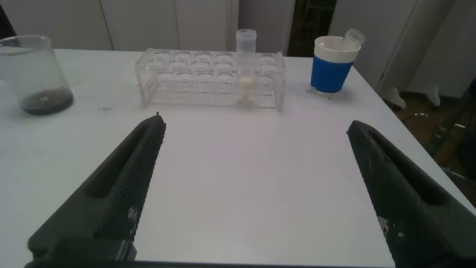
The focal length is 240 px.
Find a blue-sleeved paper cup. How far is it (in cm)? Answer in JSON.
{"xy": [335, 58], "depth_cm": 40.5}
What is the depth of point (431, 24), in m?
1.464
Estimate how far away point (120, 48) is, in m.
1.406
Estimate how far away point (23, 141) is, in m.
0.340
